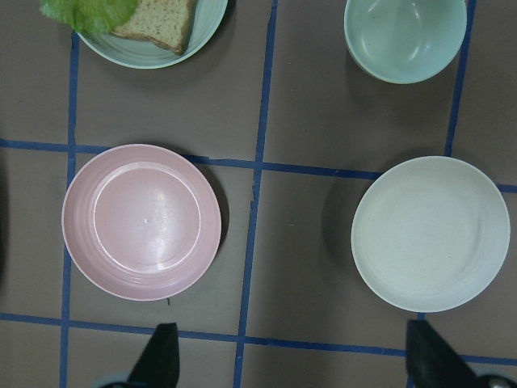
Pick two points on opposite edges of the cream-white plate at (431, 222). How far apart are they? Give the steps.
True size ≈ 20.2 cm
Edges: (430, 156), (430, 311)
Size in pixels = 311 - 156 = 155 px
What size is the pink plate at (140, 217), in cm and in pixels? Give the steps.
True size ≈ 20.1 cm
Edges: (69, 186), (212, 258)
Size in pixels = √((212 - 69)² + (258 - 186)²) = 160 px
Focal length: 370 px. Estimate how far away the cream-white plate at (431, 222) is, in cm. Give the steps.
Depth = focal length × true size / size in pixels = 370 × 20.2 / 155 = 48.2 cm
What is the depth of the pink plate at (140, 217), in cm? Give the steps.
Depth = focal length × true size / size in pixels = 370 × 20.1 / 160 = 46.5 cm
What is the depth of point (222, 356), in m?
0.523
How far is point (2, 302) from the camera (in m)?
0.513
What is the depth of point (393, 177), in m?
0.465
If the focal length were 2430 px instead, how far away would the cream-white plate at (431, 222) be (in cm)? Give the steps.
Depth = focal length × true size / size in pixels = 2430 × 20.2 / 155 = 316.7 cm
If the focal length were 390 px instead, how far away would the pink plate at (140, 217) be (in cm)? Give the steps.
Depth = focal length × true size / size in pixels = 390 × 20.1 / 160 = 49.0 cm
